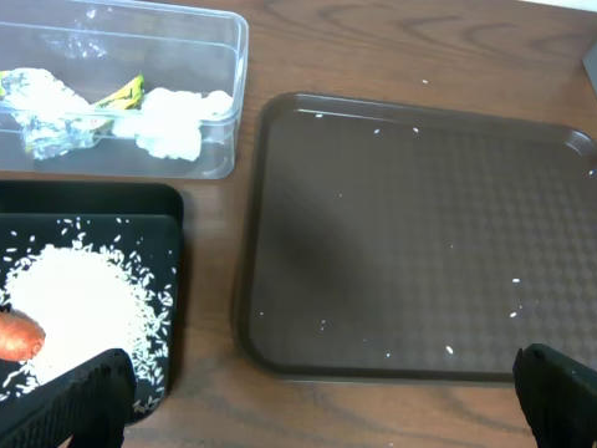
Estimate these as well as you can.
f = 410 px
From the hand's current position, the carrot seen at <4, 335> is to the left.
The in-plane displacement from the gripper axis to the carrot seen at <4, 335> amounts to 23.3 centimetres left and 12.8 centimetres down.
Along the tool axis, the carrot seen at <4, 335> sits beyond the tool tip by 15.4 centimetres.
